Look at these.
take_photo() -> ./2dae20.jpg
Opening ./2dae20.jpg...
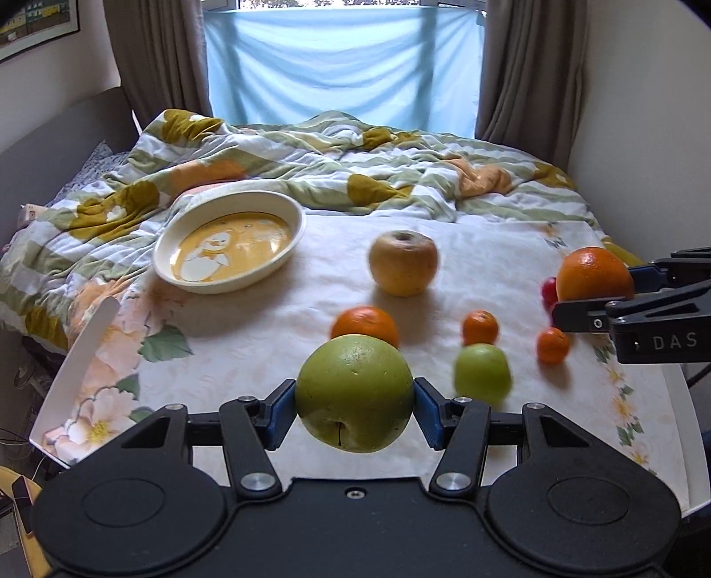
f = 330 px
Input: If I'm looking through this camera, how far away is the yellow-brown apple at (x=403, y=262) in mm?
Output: 296 mm
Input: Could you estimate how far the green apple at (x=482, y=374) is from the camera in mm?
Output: 229 mm
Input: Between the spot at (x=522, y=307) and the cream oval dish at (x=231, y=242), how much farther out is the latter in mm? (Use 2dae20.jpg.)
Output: 67 mm
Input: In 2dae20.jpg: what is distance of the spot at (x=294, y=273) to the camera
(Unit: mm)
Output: 358 mm
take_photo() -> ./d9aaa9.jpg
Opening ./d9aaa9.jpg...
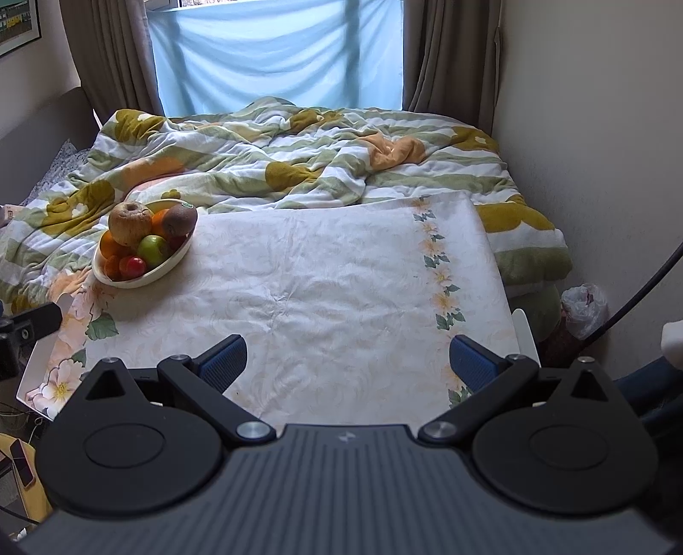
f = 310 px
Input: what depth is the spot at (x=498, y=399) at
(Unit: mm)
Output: 66 mm
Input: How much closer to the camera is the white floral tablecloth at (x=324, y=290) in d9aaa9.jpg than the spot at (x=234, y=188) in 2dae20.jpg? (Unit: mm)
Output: 383 mm
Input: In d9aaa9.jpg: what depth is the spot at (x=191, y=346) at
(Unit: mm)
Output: 331 mm
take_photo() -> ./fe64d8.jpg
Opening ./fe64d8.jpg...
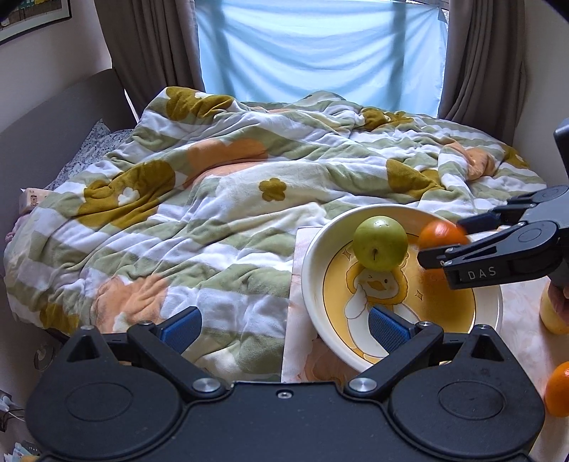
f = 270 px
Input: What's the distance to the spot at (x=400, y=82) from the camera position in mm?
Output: 1085 mm
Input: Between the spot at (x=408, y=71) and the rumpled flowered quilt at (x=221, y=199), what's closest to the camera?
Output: the rumpled flowered quilt at (x=221, y=199)
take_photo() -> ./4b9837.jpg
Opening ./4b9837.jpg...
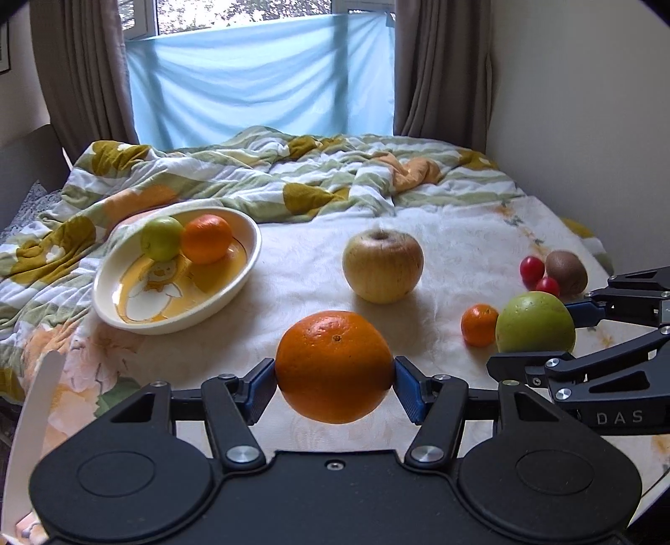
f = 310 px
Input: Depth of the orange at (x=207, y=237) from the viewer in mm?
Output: 290 mm
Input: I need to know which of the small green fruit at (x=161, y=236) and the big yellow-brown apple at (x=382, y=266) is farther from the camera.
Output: the small green fruit
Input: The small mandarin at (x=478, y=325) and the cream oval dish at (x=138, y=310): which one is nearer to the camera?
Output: the small mandarin
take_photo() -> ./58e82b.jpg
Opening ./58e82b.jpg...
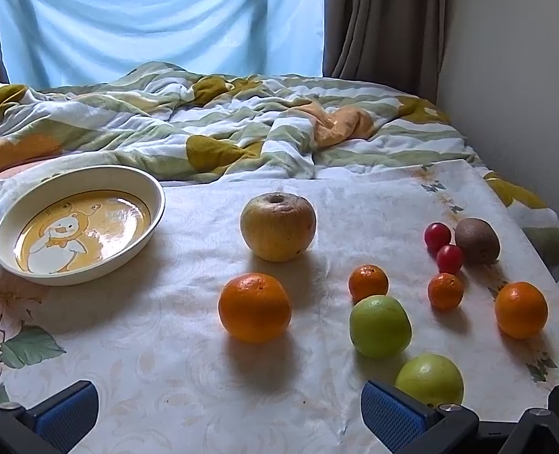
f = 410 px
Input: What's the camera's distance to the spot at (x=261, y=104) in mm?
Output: 1113 mm
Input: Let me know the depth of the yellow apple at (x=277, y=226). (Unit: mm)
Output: 360 mm
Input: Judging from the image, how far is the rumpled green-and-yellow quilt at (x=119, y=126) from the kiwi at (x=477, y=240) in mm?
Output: 864 mm
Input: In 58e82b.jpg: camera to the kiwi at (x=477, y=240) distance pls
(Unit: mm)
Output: 397 mm
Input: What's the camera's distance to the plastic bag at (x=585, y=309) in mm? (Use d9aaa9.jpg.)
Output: 631 mm
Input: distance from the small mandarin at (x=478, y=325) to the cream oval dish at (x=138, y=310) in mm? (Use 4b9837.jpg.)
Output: 312 mm
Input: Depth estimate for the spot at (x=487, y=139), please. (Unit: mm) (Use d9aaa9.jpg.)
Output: 1074 mm
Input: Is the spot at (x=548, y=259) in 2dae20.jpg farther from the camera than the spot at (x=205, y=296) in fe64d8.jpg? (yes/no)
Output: no
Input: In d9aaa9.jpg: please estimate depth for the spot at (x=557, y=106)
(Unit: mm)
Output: 746 mm
